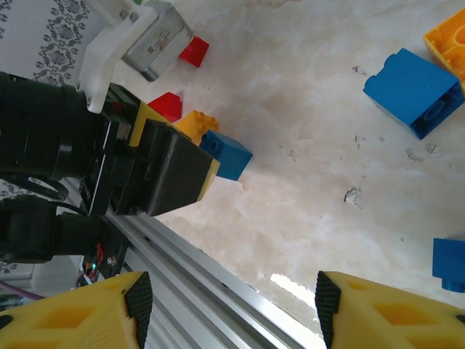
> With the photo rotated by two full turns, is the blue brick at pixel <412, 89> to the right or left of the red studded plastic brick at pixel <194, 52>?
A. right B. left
A
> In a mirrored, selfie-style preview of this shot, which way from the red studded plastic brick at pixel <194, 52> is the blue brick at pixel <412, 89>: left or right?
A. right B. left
B
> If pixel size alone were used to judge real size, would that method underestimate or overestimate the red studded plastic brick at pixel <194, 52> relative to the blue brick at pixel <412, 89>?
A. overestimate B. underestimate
B
